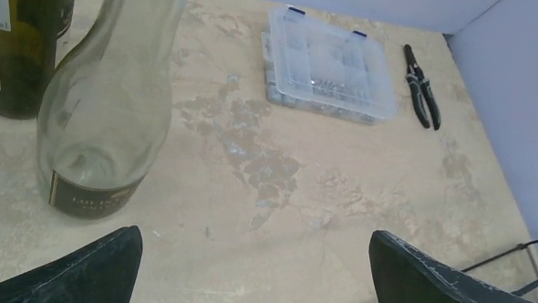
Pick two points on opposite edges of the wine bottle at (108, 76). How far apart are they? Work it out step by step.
Physical span ≈ 6.0 cm
Opposite edges: (59, 65), (170, 90)
Span in the image = √((170 − 59)² + (90 − 65)²) = 114 px
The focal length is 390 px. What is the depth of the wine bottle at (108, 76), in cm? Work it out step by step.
Depth = focal length × physical span ÷ span in the image = 390 × 6.0 ÷ 114 = 20.5 cm
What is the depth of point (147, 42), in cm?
18.2
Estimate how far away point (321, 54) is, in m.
0.55
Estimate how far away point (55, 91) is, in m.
0.22
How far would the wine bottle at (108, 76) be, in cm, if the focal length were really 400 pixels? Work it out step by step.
Depth = focal length × physical span ÷ span in the image = 400 × 6.0 ÷ 114 = 21.1 cm
